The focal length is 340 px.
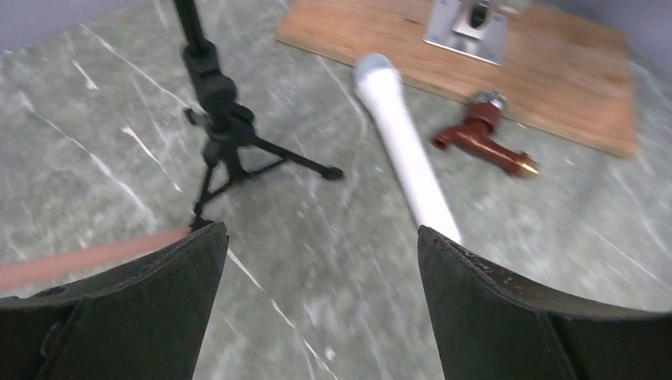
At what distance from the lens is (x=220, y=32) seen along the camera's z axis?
1.337 feet

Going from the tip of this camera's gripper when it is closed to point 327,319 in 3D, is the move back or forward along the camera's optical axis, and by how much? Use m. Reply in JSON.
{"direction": "forward", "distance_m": 0.134}

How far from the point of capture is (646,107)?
0.437 metres

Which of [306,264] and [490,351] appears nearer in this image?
[490,351]

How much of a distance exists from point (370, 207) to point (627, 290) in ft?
0.848

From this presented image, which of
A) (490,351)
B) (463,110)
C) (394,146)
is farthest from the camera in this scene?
(463,110)

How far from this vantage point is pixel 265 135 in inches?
13.88

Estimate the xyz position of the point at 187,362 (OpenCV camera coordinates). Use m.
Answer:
(-0.048, 0.056, 0.111)

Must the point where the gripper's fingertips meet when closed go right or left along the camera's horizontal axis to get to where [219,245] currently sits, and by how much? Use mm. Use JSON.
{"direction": "left", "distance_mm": 42}

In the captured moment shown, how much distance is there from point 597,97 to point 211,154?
453 mm

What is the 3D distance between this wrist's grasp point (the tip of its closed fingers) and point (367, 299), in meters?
0.166

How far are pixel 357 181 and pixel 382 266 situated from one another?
87 mm

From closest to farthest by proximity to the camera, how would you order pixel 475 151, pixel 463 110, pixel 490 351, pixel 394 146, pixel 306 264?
1. pixel 490 351
2. pixel 306 264
3. pixel 394 146
4. pixel 475 151
5. pixel 463 110

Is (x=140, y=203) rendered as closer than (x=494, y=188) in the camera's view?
Yes

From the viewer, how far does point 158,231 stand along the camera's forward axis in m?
0.298

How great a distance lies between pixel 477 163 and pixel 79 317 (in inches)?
14.51

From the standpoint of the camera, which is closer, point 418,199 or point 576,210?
point 418,199

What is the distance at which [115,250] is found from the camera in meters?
0.286

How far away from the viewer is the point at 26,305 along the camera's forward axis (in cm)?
5.5

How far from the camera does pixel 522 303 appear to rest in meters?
0.068

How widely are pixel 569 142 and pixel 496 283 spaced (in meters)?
0.397

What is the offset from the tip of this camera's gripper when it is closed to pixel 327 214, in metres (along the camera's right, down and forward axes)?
(-0.001, 0.004, 0.173)

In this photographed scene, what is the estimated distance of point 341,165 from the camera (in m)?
0.348

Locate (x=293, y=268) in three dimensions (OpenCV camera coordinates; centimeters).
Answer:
(-3.6, 6.7, 29.7)

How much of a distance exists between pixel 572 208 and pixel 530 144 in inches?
3.25

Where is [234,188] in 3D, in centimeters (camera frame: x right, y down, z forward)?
(-9.4, -0.4, 32.1)

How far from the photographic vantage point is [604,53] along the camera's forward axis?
454 millimetres
